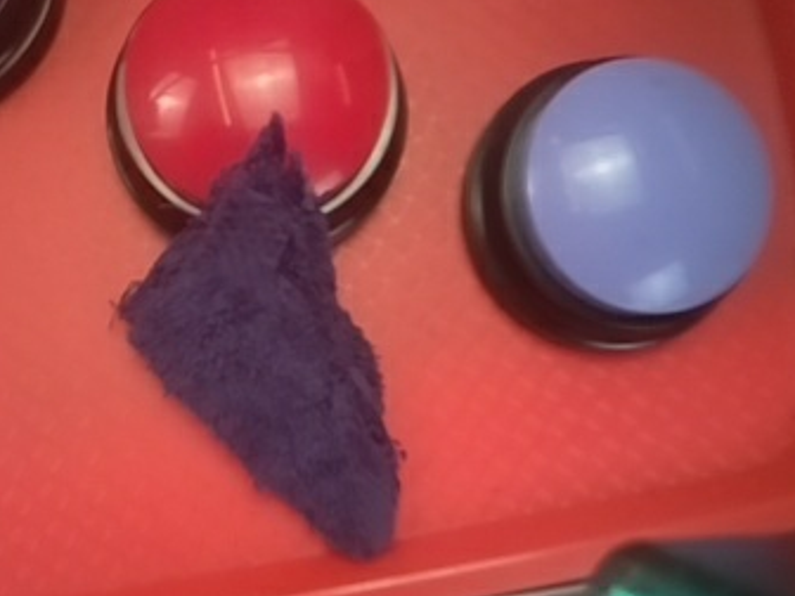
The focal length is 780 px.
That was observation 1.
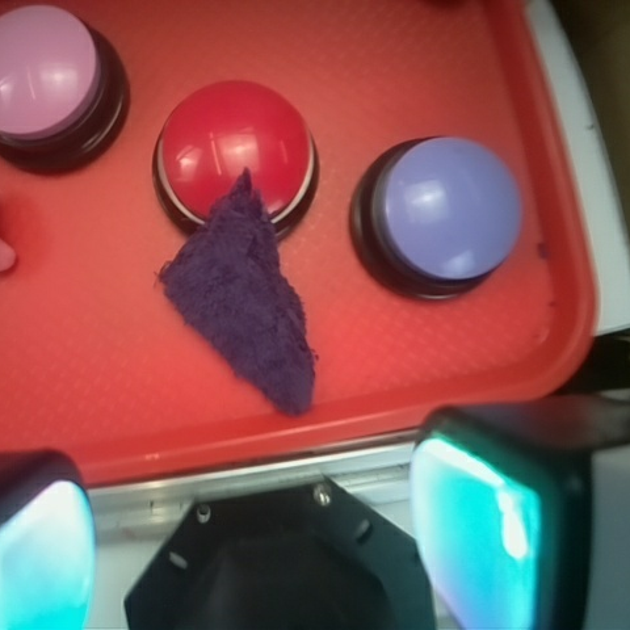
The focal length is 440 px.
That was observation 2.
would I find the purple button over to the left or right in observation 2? right
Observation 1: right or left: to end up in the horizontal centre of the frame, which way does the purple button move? left
